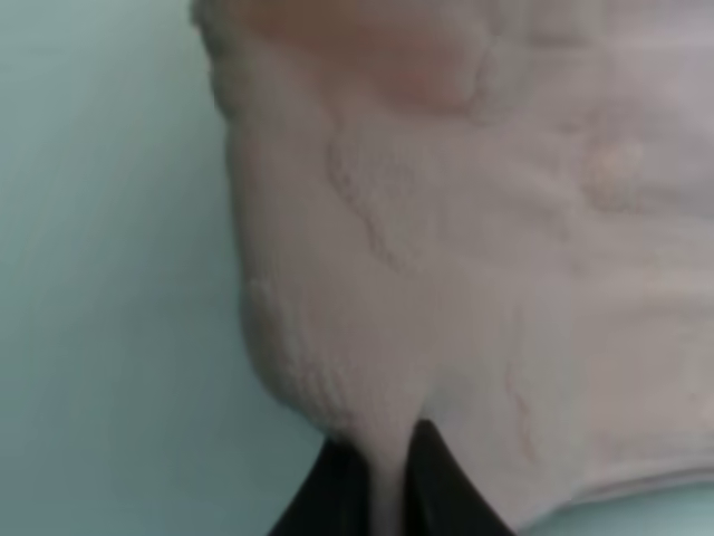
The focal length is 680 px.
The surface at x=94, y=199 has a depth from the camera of 0.194 metres.
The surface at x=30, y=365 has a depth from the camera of 0.207 metres.
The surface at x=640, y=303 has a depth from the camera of 0.205 metres.
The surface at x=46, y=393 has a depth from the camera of 0.209 metres.
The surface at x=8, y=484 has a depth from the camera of 0.216 metres.
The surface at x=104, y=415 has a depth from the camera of 0.210 metres.
